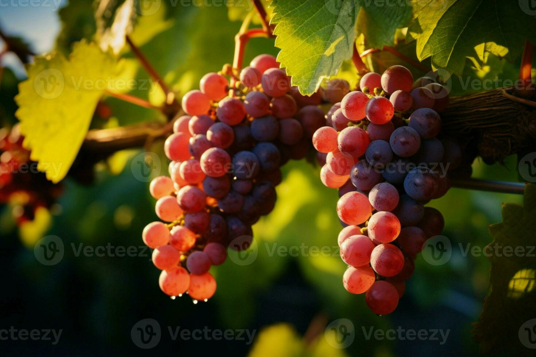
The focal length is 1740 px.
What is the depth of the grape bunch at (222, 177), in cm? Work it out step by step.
Edges: (296, 88), (159, 287)
Physical span: about 13.7 cm
Span in pixels = sqrt((296 - 159)^2 + (287 - 88)^2) = 242 px
Distance = focal length * physical span / span in pixels = 1740 * 13.7 / 242 = 98.5 cm
